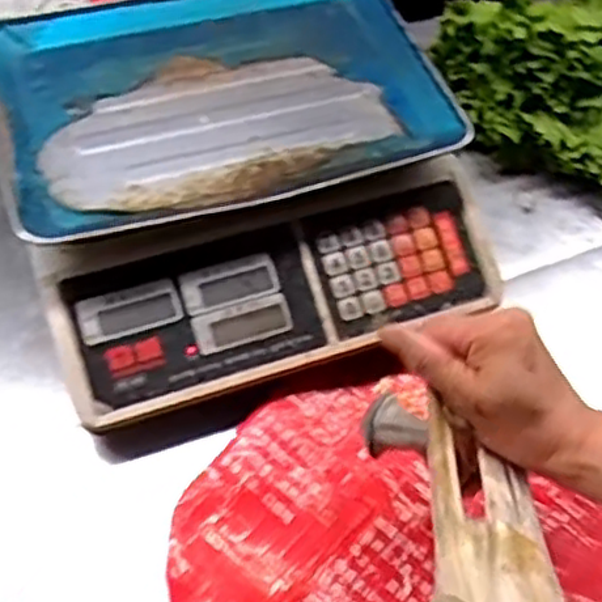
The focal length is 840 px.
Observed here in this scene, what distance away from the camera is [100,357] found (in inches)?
22.37

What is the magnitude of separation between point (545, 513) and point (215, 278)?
0.908 feet

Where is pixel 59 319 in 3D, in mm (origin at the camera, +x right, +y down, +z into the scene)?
(-160, 13, 568)

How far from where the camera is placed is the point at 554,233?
71.1 cm

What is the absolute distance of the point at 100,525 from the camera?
55.6cm

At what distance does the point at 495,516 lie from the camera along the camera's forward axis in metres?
0.41

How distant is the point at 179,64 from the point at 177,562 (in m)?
0.38

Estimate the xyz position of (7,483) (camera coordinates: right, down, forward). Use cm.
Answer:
(-19.6, 12.2, 57.4)

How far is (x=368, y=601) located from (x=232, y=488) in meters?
0.12

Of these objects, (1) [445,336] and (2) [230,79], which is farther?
(2) [230,79]

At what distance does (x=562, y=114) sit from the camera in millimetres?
732

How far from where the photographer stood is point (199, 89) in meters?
0.66

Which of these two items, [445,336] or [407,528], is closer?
[445,336]

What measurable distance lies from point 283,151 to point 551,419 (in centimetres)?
29.7

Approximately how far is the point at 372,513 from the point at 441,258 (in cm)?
19.3

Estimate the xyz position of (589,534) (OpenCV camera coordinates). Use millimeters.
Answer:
(191, 155, 550)

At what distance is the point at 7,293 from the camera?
67.4 cm

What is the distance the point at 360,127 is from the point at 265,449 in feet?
0.82

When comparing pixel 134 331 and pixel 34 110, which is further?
pixel 34 110

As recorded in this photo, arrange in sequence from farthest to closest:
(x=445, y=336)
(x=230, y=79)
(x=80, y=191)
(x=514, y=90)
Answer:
1. (x=514, y=90)
2. (x=230, y=79)
3. (x=80, y=191)
4. (x=445, y=336)

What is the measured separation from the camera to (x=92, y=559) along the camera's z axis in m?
0.54

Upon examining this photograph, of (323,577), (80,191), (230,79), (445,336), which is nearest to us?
(445,336)

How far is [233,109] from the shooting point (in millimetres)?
650
